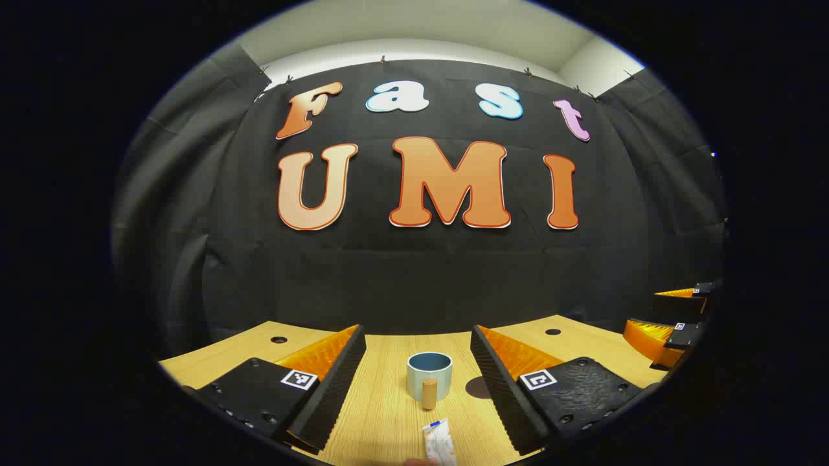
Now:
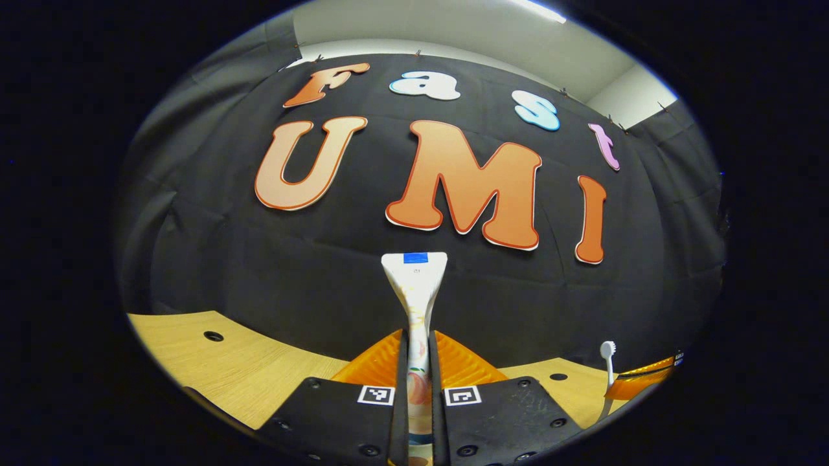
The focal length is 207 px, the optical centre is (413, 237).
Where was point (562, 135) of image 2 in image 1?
[526, 120]
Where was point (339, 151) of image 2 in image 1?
[342, 176]
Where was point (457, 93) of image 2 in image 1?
[426, 101]
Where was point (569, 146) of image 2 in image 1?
[533, 129]
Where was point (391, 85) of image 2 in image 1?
[367, 104]
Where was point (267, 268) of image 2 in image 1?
[314, 274]
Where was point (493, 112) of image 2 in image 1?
[460, 113]
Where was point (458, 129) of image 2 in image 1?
[431, 140]
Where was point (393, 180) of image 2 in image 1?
[390, 193]
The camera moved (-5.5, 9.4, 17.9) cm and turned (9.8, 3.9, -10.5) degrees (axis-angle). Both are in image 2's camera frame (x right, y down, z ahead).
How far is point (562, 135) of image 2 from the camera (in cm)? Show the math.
Match in image 1: (526, 120)
Lens distortion: too large to triangulate
Estimated depth ≈ 56.3 cm
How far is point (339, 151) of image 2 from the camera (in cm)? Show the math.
Match in image 1: (342, 176)
Lens distortion: too large to triangulate
Estimated depth ≈ 48.1 cm
